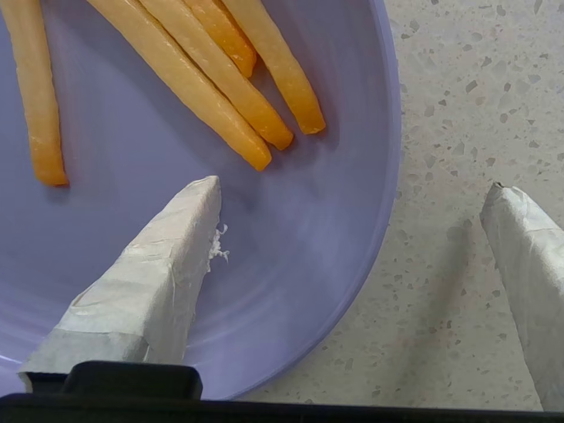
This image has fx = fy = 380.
The actual distance between the speckled counter at pixel (528, 89) and the point at (96, 234) is close to 15.4 cm.
The segment joining the point at (283, 381) and the orange sticks at pixel (217, 76) has a length of 12.9 cm.
Ranking the point at (504, 86) and the point at (96, 234) by depth, the farther comes out as the point at (96, 234).
The distance between the camera and the point at (544, 73) comes out to 10.9 cm.
The orange sticks at pixel (217, 76) lie at roughly 11.1 cm from the camera.
The range from the camera to the speckled counter at pixel (528, 89) is 11.1 cm.
Measured from the camera, the farther of the point at (57, 298) and the point at (527, 238) is the point at (57, 298).
